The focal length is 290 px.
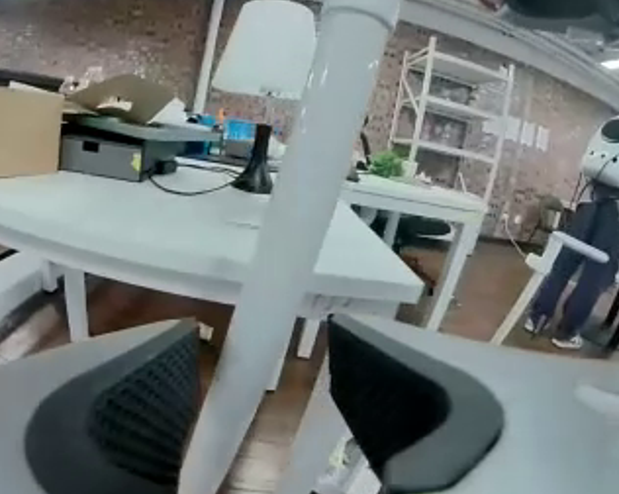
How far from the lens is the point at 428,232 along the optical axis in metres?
1.943

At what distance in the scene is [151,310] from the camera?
1.263m

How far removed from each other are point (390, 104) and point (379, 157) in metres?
2.102

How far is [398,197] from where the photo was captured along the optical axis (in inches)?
39.92

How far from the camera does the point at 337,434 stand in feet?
1.424

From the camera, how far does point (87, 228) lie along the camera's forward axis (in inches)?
10.04

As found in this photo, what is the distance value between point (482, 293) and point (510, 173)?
2151 millimetres

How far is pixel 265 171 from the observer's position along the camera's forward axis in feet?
1.897

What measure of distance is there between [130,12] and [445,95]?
12.388ft

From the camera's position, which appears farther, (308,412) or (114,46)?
(114,46)

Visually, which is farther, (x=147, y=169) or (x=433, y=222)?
(x=433, y=222)

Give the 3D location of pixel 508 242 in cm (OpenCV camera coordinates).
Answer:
(272.7, 3.5, 383.4)

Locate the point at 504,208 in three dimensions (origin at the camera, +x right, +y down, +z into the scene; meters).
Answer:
(2.578, -0.397, 3.642)

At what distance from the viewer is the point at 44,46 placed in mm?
2167

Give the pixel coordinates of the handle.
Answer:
(328, 116)

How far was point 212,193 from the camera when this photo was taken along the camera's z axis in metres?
0.492

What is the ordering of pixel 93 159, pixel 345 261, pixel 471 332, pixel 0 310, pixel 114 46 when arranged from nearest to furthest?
pixel 345 261 < pixel 93 159 < pixel 0 310 < pixel 471 332 < pixel 114 46

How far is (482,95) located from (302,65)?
362.1 centimetres
